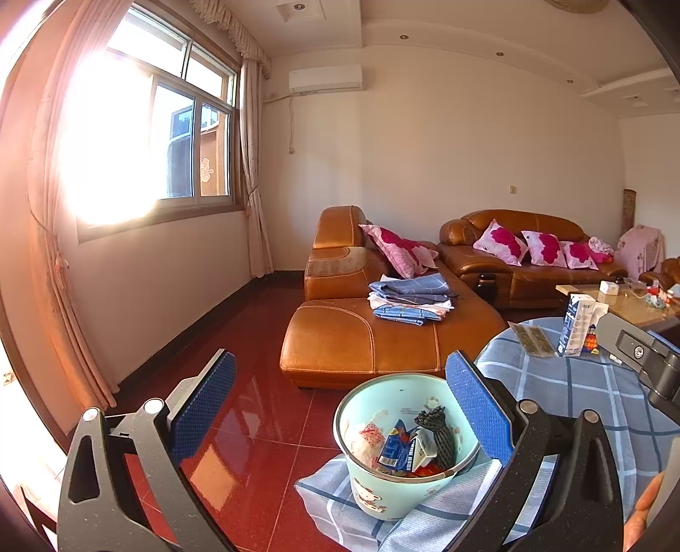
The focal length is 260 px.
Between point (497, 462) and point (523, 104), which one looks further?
point (523, 104)

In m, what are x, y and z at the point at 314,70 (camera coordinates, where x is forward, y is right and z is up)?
(2.162, -0.279, 2.258)

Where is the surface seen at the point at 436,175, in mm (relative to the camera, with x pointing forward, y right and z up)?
(2546, 1031, 1119)

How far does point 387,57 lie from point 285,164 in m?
1.79

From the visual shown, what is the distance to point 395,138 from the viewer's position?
248.3cm

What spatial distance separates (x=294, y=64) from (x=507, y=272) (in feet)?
10.32

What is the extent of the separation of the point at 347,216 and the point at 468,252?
3.653 feet

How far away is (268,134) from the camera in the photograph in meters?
2.56

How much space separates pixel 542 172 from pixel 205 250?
373.3 cm

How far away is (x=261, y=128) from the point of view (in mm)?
2539

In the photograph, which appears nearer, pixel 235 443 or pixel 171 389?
pixel 235 443

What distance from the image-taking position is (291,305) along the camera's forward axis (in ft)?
7.52

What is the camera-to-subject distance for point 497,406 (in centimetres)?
7.0

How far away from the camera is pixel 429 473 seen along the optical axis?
320 millimetres

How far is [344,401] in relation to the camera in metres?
0.37

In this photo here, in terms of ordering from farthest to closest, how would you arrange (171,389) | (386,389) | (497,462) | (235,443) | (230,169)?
(230,169), (171,389), (235,443), (386,389), (497,462)

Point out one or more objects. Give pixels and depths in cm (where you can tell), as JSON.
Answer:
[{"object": "red floor", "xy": [255, 446], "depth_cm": 85.0}, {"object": "checked tablecloth", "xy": [587, 390]}]

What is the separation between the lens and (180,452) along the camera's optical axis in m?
0.06
